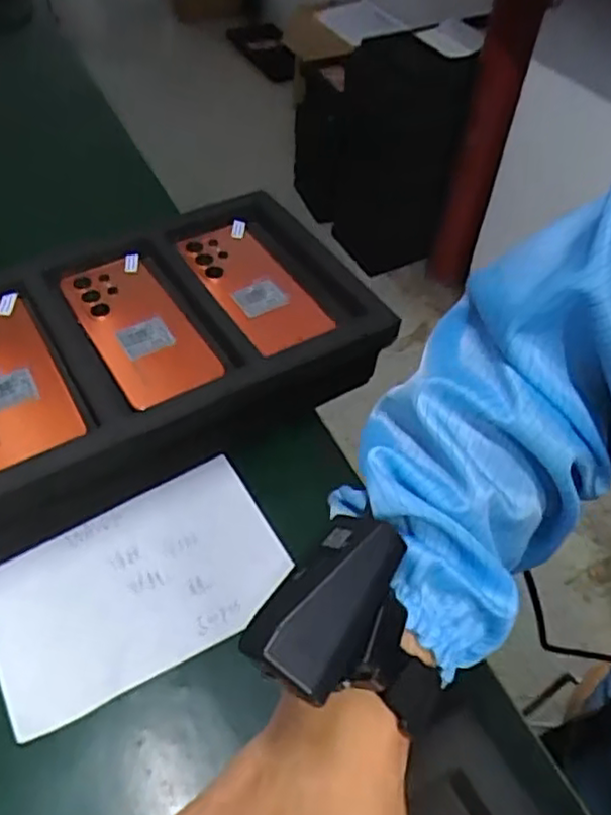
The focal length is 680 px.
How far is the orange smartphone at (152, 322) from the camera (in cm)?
55.3
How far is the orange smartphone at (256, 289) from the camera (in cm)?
59.2
